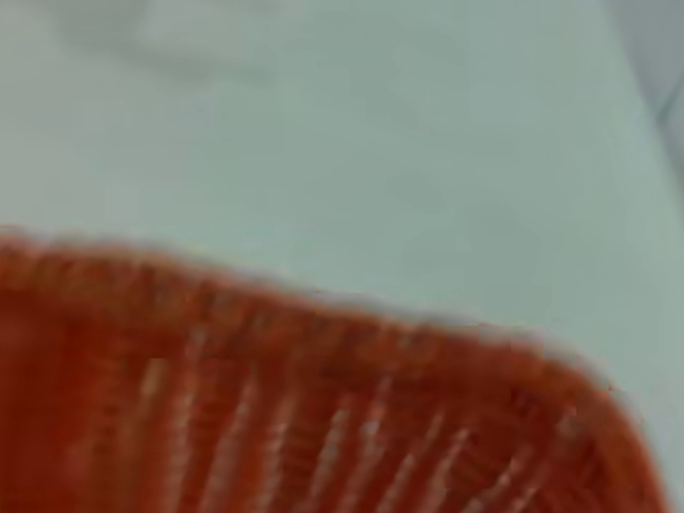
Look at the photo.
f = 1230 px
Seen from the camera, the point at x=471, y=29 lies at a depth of 61.8 centimetres.
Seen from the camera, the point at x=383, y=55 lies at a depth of 57.0 centimetres.
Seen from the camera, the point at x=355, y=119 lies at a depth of 52.3 centimetres.
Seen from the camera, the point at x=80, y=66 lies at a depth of 49.2 centimetres.
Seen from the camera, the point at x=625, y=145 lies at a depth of 57.7 centimetres.
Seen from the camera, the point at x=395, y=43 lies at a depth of 58.3 centimetres.
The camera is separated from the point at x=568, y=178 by 54.0 centimetres.
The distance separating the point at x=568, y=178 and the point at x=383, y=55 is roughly 10.5 centimetres.
